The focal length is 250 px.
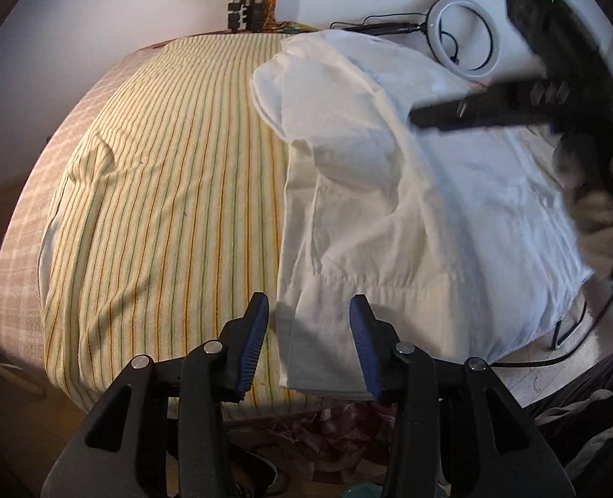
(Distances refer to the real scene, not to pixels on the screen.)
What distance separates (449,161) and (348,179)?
12.4 cm

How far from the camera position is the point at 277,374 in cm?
11.0

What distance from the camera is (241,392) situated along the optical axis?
0.064 m

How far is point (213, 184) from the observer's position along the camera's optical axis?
0.153 m

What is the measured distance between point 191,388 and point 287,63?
299 mm

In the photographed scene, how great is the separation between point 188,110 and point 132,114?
72mm

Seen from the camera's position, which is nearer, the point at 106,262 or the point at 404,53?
the point at 106,262

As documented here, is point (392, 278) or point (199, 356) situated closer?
point (199, 356)

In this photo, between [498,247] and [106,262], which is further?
[498,247]

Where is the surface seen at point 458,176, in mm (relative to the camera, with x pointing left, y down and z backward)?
(-138, -65, -187)

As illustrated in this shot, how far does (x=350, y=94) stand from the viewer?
0.649 ft

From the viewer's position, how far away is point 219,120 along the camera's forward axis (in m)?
0.184

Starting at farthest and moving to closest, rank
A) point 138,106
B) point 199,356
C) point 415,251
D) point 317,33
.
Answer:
point 317,33 > point 138,106 > point 415,251 > point 199,356

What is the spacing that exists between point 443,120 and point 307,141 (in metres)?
0.084

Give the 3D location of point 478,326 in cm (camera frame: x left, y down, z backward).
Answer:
(-10.8, 4.9, -12.4)

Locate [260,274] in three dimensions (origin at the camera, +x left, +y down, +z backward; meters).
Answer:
(0.024, 0.014, -0.131)

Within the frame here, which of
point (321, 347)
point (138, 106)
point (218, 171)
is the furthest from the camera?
point (138, 106)

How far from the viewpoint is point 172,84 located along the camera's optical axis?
213mm

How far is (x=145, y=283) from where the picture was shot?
0.119m

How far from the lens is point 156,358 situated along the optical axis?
0.104 m

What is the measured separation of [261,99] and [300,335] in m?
0.194

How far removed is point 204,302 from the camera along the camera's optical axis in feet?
0.393

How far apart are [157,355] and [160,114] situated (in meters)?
0.214
